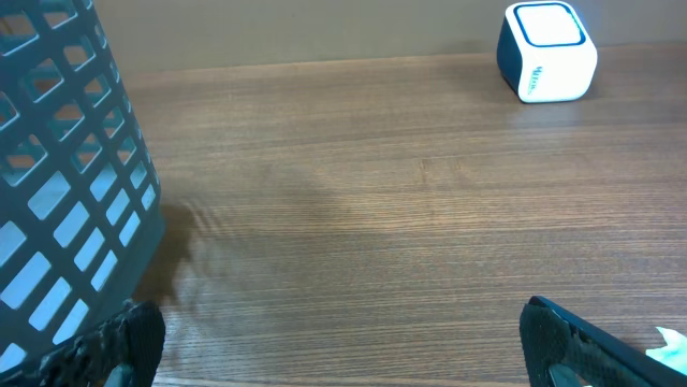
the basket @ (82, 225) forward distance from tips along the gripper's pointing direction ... 105 mm
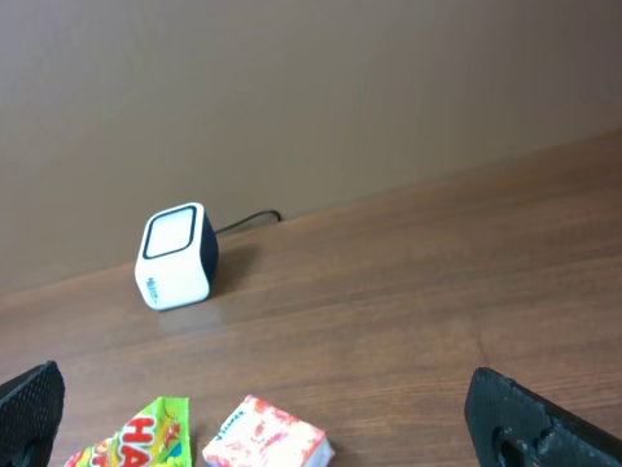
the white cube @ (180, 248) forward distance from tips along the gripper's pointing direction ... 390 mm
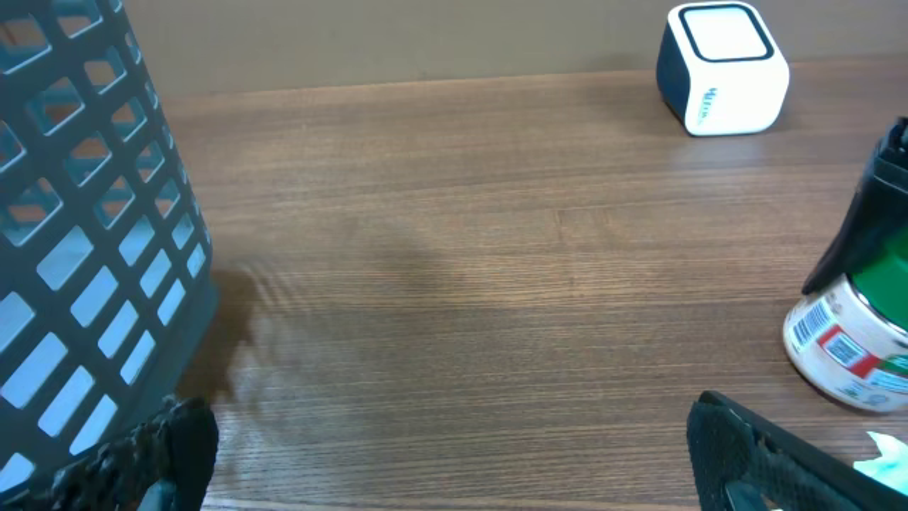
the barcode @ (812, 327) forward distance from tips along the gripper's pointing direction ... 126 mm
